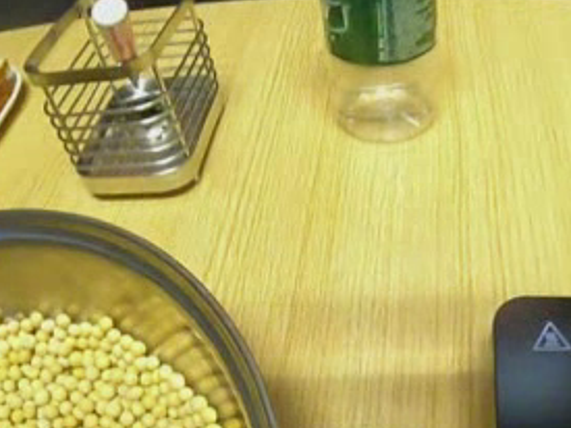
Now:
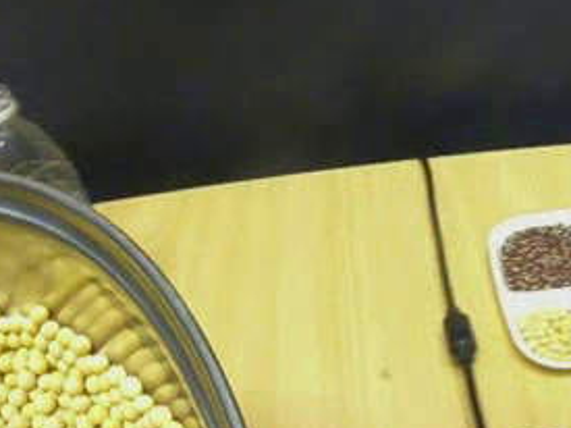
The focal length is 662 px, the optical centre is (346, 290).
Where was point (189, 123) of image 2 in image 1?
out of view
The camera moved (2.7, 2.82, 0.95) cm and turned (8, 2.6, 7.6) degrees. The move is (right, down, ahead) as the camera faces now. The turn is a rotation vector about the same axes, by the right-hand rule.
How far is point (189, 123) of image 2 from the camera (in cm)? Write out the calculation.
In image 1: out of view, so can't triangulate
Estimated depth ≈ 59.1 cm
